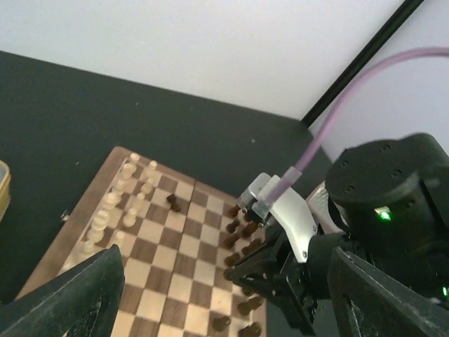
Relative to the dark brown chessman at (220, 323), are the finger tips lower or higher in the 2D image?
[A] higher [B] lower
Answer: [A]
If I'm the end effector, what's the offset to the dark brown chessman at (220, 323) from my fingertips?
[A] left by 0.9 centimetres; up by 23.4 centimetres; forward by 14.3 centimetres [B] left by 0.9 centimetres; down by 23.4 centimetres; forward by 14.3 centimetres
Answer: [B]
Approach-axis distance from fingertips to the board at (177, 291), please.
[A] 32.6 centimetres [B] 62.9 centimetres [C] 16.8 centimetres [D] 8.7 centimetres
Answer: [C]
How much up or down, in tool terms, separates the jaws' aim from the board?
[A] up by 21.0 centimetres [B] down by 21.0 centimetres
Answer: [B]
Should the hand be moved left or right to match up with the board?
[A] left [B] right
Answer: [A]
